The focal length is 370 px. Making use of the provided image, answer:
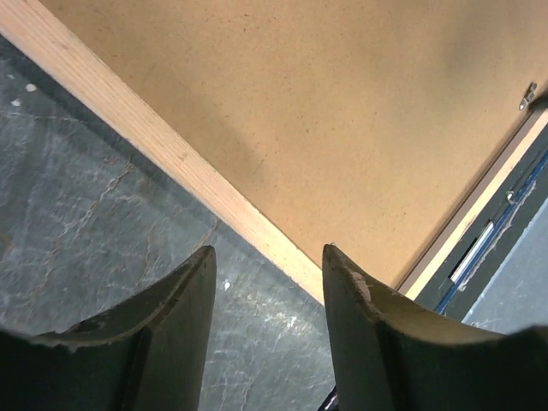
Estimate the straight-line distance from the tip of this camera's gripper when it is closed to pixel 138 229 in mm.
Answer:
64

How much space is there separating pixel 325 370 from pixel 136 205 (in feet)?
0.679

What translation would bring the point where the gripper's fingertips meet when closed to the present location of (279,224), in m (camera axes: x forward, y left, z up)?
(0.053, -0.006, 0.009)

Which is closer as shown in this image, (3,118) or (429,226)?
(3,118)

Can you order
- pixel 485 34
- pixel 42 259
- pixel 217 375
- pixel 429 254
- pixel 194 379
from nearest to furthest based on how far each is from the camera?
pixel 194 379 < pixel 42 259 < pixel 217 375 < pixel 485 34 < pixel 429 254

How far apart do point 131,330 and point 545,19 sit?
0.357 metres

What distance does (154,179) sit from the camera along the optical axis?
0.167m

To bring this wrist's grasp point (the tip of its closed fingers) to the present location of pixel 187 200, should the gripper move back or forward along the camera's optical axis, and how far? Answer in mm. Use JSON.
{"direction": "forward", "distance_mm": 30}

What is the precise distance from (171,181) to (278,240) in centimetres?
6.1

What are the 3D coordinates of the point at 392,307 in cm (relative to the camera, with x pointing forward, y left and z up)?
(8.4, -2.7, -2.3)

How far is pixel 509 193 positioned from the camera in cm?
35.2

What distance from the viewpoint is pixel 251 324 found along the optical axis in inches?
9.07

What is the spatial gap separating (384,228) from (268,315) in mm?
98

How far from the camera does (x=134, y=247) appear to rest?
0.564 ft

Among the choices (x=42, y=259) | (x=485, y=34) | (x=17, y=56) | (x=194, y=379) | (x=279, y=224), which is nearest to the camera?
(x=194, y=379)

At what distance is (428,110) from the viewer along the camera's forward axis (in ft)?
0.783

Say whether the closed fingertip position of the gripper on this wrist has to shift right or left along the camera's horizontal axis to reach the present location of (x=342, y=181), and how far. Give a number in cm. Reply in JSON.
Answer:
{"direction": "right", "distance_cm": 4.3}

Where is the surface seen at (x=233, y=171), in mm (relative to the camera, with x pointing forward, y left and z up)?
(176, 19, 16)

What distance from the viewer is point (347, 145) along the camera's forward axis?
209 millimetres

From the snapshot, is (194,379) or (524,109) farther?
(524,109)

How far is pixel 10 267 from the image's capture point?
147 mm

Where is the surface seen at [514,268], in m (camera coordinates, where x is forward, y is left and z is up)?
(0.418, -0.273, -0.072)

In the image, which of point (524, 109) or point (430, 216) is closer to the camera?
point (430, 216)

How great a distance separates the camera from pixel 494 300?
41.8 centimetres

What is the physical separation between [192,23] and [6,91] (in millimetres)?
72

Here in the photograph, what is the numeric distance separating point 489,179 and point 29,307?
317 millimetres

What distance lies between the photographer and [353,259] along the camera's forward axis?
0.247m
